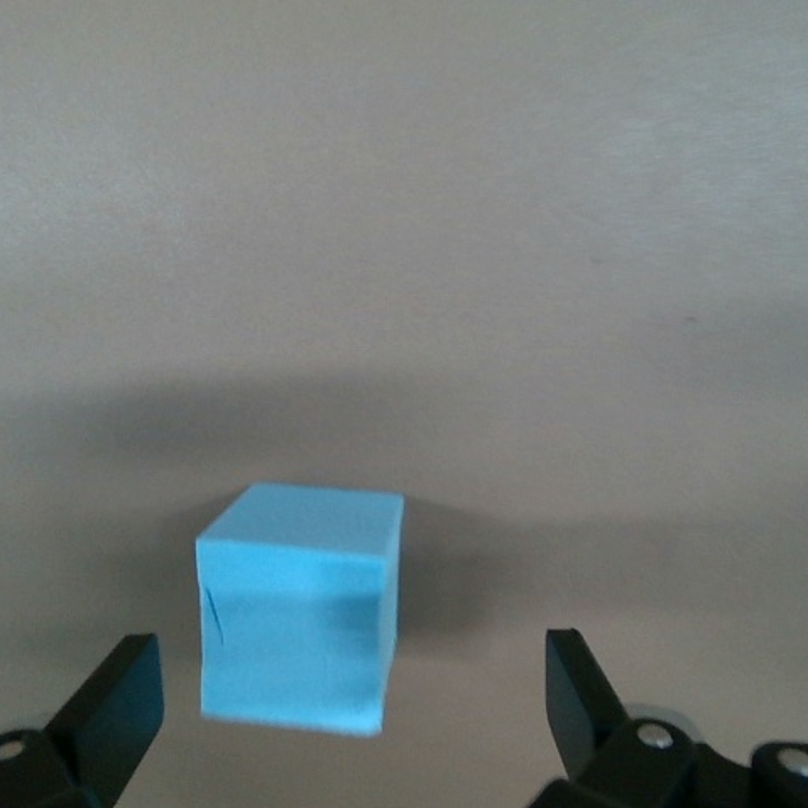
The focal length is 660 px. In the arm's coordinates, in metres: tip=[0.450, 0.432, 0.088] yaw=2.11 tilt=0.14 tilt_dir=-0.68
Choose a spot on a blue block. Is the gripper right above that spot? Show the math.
Blue block: pixel (298, 562)
Where the gripper would land: (371, 600)
Gap right in the image ≈ -0.021 m
Gap up in the image ≈ 0.011 m
Image right, in the arm's axes = (cos(yaw), sin(yaw)) = (cos(2.11), sin(2.11)) = (-0.513, 0.858)
Image up, in the arm's axes = (-sin(yaw), cos(yaw)) = (-0.858, -0.513)
Move = gap right × image right + gap up × image up = -0.021 × (-0.513, 0.858) + 0.011 × (-0.858, -0.513) = (0.001, -0.024) m
New position = tip + move = (0.450, 0.432) + (0.001, -0.024) = (0.451, 0.408) m
Length of the move = √(0.001² + (-0.024)²) = 0.024 m
Lined up (within 0.02 m)? 0.024 ≥ 0.02, so no
